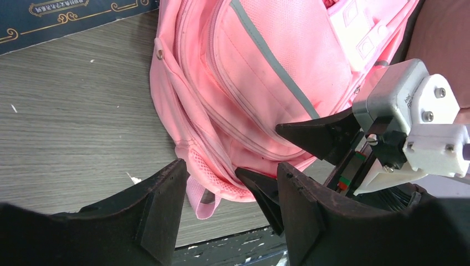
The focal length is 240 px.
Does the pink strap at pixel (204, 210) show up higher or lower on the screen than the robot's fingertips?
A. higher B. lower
B. lower
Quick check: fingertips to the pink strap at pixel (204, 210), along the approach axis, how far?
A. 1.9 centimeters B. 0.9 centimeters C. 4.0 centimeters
C. 4.0 centimeters
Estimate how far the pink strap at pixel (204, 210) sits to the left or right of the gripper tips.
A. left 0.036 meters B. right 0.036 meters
A. left 0.036 meters
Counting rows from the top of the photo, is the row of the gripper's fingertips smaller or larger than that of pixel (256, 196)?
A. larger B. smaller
B. smaller
